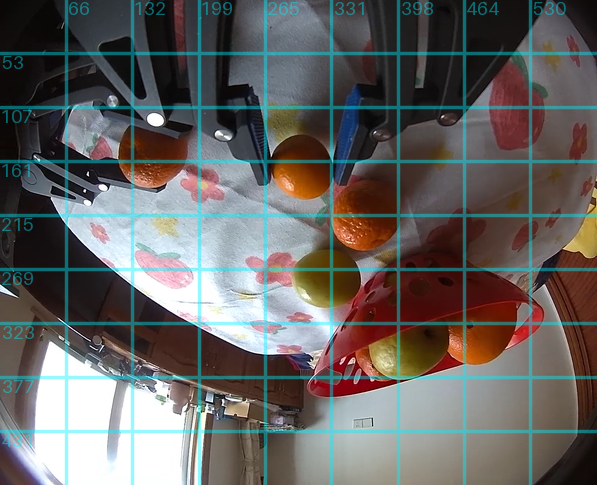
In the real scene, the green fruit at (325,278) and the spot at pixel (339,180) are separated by 8.3 cm, point to point.
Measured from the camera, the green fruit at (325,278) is 17.0 cm away.
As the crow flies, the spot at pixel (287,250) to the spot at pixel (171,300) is 21.2 cm.
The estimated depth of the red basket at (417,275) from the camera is 15.9 cm.
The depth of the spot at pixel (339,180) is 11.1 cm.
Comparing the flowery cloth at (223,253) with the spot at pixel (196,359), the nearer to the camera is the flowery cloth at (223,253).
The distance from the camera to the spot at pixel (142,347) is 91.6 cm.
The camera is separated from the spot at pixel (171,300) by 28.7 cm.
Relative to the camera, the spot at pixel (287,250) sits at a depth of 20.1 cm.
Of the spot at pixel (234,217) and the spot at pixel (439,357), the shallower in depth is the spot at pixel (439,357).
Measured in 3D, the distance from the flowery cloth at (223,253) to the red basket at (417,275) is 17.0 cm.
